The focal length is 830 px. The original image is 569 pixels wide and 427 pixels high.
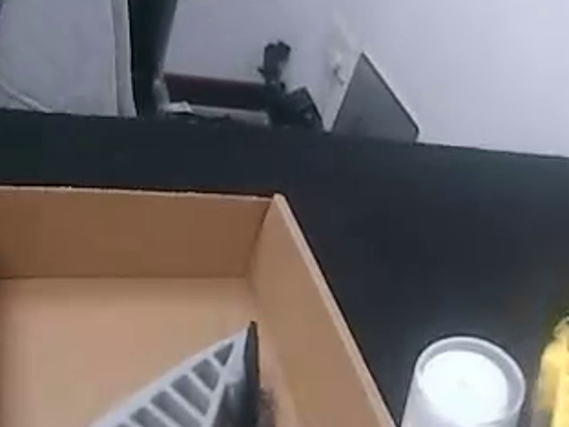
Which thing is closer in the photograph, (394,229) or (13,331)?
(13,331)

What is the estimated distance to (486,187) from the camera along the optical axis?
586 millimetres

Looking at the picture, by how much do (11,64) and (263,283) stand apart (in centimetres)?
33.4

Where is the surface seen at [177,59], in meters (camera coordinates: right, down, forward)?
(-0.265, -0.384, 2.075)

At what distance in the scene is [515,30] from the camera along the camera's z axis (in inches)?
47.05

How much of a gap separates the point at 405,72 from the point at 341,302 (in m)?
1.135

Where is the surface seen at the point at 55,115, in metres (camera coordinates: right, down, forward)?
(-0.141, -0.060, 0.522)

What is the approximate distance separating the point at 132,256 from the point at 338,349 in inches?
4.69

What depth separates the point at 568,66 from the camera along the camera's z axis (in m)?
1.079

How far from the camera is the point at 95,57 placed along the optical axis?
652 millimetres

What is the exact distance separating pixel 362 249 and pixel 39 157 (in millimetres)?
193

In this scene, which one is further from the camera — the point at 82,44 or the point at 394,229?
the point at 82,44

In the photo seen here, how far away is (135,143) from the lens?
20.53 inches

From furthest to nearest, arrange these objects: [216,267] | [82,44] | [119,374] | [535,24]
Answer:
[535,24]
[82,44]
[216,267]
[119,374]

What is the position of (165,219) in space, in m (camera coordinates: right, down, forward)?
(-0.057, 0.003, 0.401)

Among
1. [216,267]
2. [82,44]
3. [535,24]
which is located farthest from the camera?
[535,24]

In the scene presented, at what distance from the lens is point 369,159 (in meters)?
0.575

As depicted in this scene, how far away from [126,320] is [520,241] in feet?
0.895

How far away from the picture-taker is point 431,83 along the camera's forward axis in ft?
4.706

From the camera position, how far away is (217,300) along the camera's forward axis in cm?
42.3

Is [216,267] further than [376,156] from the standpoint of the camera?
No

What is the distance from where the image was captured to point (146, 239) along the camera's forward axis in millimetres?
404

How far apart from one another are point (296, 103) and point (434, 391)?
1.897 m
